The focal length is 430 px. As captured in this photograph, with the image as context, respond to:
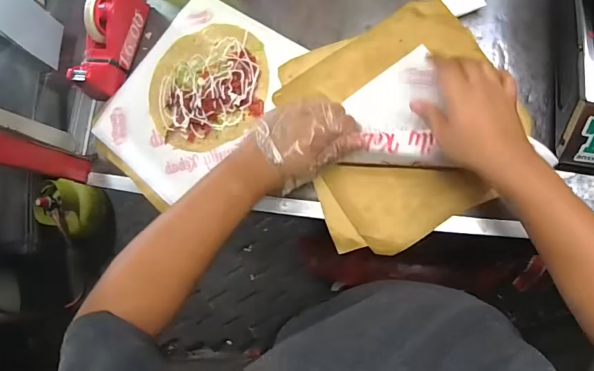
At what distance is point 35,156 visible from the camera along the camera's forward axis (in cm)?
58.0

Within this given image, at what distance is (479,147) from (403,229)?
0.15m

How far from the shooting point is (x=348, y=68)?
1.655 feet

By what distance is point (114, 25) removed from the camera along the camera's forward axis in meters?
0.54

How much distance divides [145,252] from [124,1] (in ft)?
1.23

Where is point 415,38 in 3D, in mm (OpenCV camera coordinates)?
(144, -183, 489)

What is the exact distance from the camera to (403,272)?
90.1 centimetres

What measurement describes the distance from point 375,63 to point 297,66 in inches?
3.76

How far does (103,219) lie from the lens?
169.6 cm

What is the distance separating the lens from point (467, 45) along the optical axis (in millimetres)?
453

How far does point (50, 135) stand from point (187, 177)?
0.806 feet

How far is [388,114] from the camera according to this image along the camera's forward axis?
49.1cm

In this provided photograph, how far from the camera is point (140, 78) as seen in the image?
571 millimetres

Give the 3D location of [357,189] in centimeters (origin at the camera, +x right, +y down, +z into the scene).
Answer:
(7.0, 0.5, 48.6)

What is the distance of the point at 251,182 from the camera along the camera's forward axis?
437 millimetres

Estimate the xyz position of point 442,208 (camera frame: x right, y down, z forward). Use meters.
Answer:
(0.163, 0.027, 0.458)
